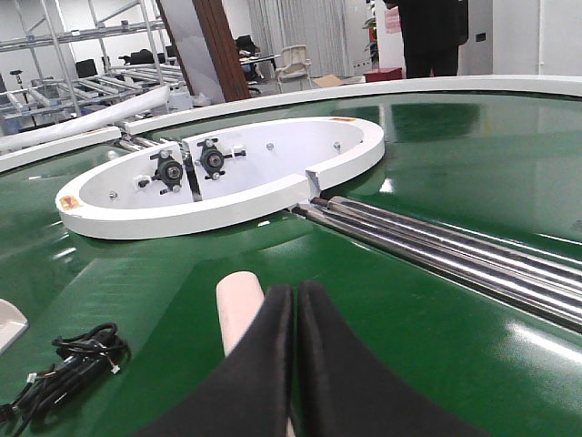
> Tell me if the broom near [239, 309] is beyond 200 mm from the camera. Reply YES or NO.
YES.
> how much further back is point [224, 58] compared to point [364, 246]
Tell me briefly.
Around 1577 mm deeper.
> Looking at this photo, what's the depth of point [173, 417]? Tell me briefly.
That's 63 mm.
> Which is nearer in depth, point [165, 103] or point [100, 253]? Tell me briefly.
Point [100, 253] is closer.
